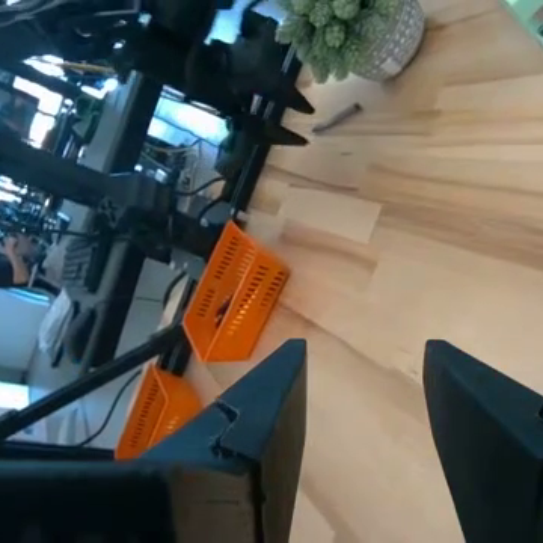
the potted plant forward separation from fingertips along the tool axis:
40.8 centimetres
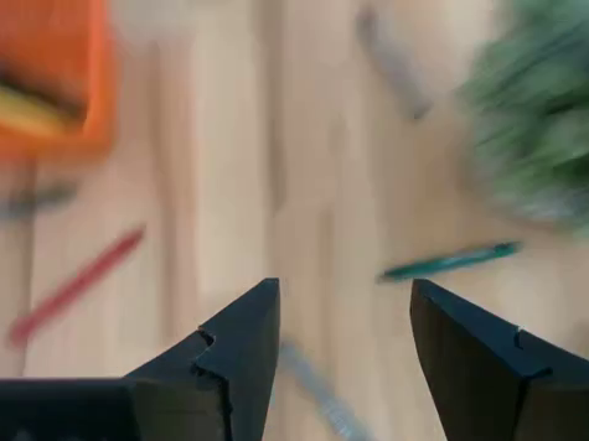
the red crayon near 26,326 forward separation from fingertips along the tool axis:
8.9 centimetres
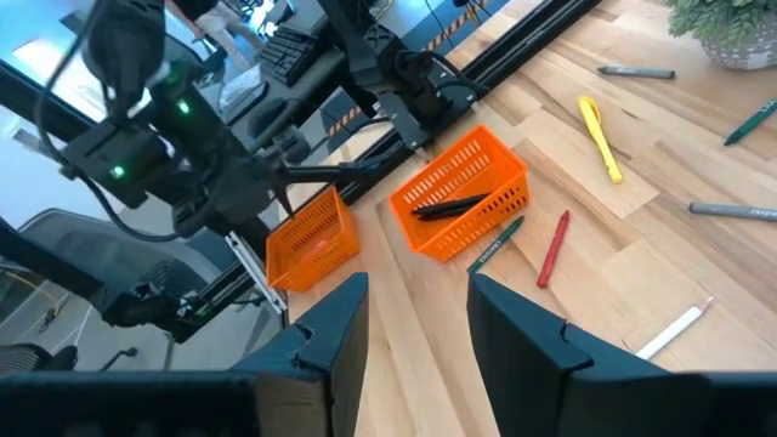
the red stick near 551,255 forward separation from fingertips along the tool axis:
26.1 centimetres
